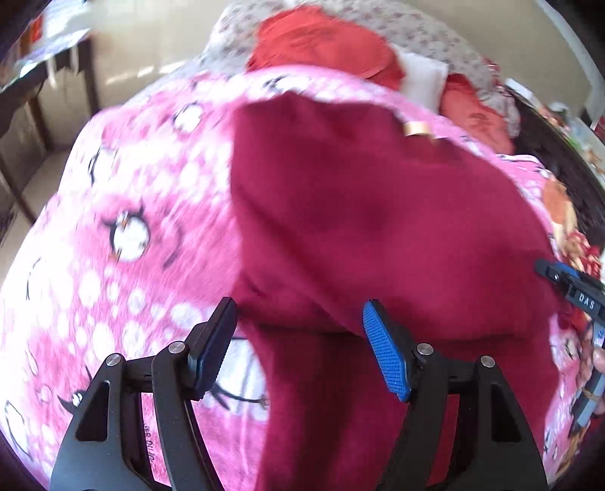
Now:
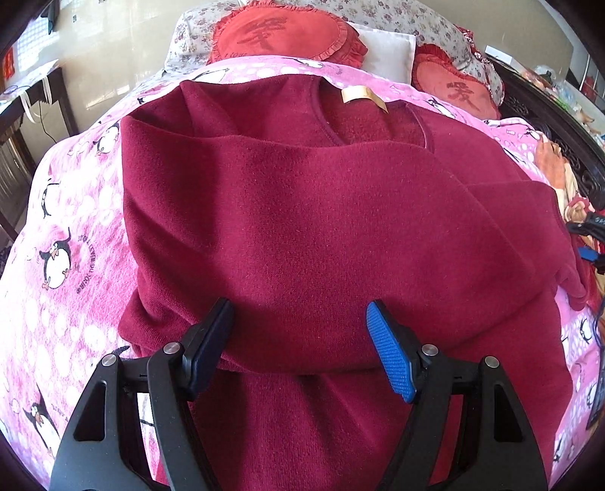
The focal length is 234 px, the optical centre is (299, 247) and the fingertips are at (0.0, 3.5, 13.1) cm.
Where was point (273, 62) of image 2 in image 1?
[344, 81]
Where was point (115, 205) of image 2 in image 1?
[202, 185]
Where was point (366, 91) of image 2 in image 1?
[424, 128]
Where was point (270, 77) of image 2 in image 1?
[357, 102]
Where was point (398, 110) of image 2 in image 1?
[443, 146]
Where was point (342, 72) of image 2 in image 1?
[400, 102]
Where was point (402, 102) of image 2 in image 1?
[447, 140]
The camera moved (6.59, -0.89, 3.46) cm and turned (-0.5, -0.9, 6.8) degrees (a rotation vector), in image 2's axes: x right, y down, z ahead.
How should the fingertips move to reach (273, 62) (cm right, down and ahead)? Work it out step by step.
Match in image 1: (344, 81)
Lens distortion: too large to triangulate
Depth: about 19.6 cm
Right of the camera: about -2.8 cm
Down from the camera: about -20.2 cm
Offset = (right, down, depth) - fingertips = (-2.8, -20.2, 19.6) - (0.0, 3.5, 13.1) = (-2.8, -23.7, 6.5) cm
If I closed now, would that point be between the fingertips? no
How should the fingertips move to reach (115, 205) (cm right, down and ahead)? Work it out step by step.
Match in image 1: (202, 185)
Lens distortion: too large to triangulate
Depth: about 14.2 cm
Right of the camera: about -14.8 cm
Down from the camera: about -3.3 cm
Offset = (right, down, depth) - fingertips = (-14.8, -3.3, 14.2) - (0.0, 3.5, 13.1) = (-14.8, -6.8, 1.1) cm
If I closed now, would that point be between the fingertips? no
